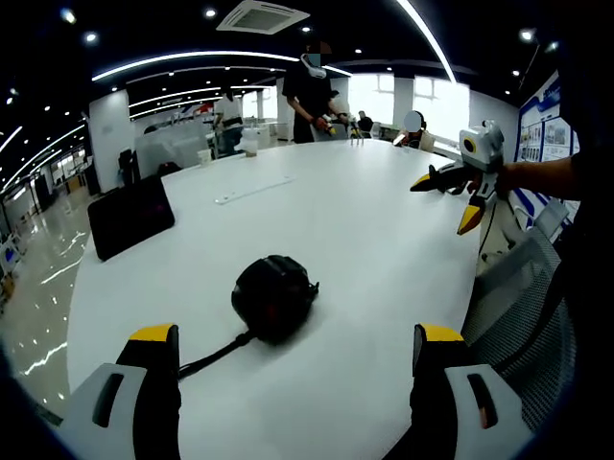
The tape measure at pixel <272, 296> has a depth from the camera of 178 mm.
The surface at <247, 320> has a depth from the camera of 184 mm.
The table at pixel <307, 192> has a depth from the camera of 582 mm.
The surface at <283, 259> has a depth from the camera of 210 mm.
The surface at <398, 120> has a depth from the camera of 4519 mm.
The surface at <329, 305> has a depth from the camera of 258 mm.
